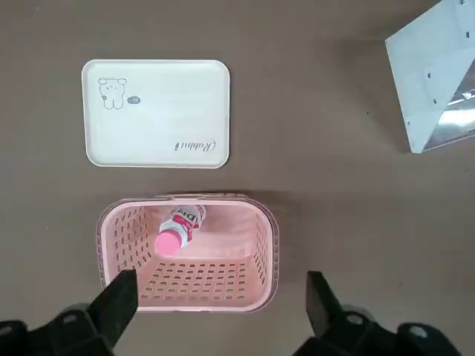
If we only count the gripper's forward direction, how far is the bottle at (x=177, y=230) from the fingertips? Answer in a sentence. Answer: The axial distance from the jaws to the bottle at (x=177, y=230) is 11.4 inches.
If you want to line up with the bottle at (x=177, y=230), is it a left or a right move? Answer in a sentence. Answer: The lateral correction needed for the bottle at (x=177, y=230) is to the left.
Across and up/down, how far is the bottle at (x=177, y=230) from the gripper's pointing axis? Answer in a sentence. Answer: The alignment correction needed for the bottle at (x=177, y=230) in the gripper's own frame is 3.7 inches to the left and 2.5 inches down.
